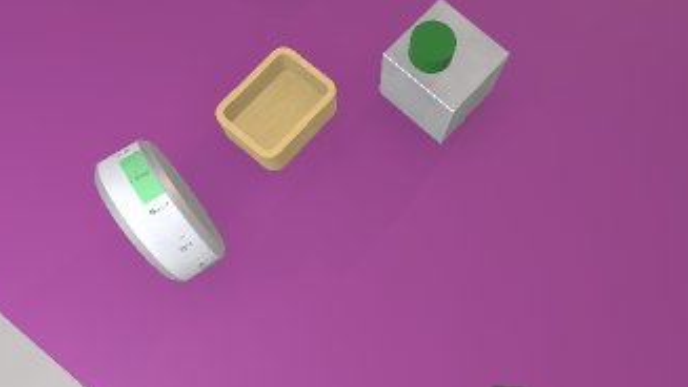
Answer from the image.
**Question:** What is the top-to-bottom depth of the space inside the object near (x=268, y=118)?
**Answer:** Roughly 2 centimetres.

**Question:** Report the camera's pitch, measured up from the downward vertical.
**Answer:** Roughly 18°.

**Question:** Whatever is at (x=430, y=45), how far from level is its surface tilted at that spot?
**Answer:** Roughly 1°.

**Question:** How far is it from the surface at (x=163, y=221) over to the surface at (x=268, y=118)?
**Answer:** Roughly 13 centimetres.

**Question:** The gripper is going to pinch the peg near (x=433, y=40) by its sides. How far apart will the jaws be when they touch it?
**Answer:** Roughly 3 centimetres.

